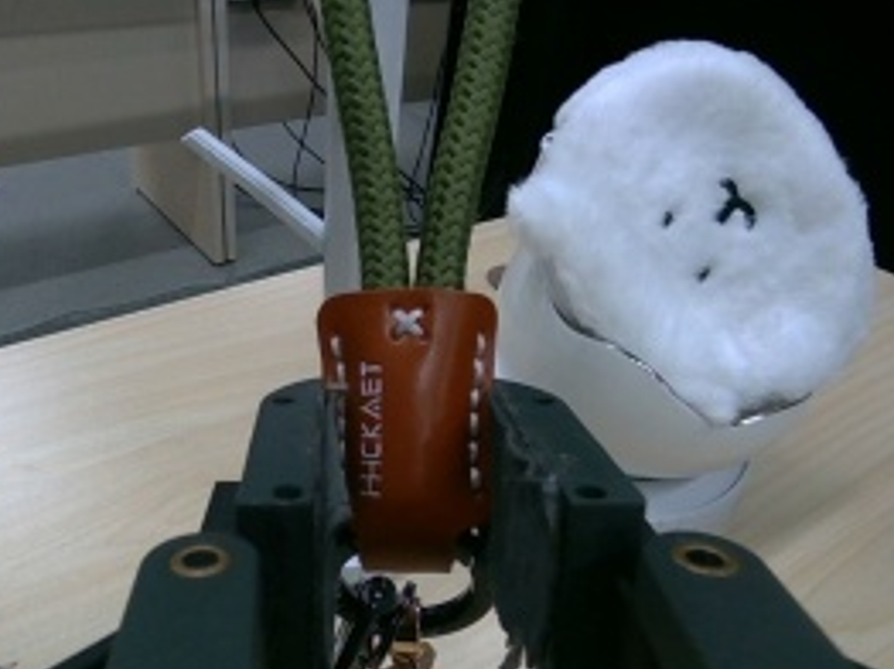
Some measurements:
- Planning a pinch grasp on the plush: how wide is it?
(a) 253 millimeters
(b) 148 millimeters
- (b) 148 millimeters
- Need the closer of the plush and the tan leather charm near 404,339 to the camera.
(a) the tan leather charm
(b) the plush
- (a) the tan leather charm
